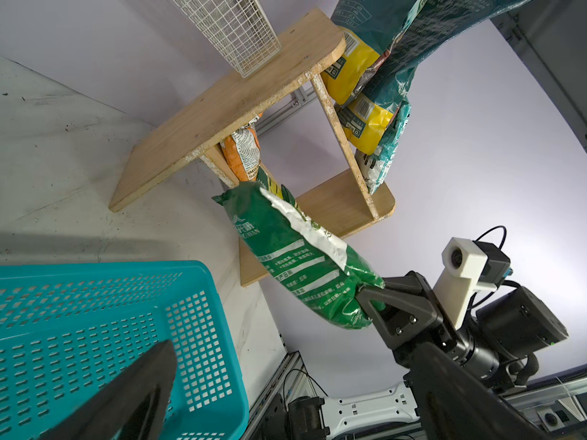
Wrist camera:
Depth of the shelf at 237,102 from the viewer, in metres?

Roughly 0.41 m.

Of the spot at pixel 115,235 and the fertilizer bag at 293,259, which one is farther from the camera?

Looks like the spot at pixel 115,235.

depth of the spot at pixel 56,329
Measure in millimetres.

It's roughly 322 mm from the lens.

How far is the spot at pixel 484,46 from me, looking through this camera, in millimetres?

Its depth is about 673 mm.

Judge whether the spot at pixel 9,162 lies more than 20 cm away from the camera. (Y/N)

Y

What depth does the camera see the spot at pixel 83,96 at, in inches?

The camera is 20 in from the spot at pixel 83,96.

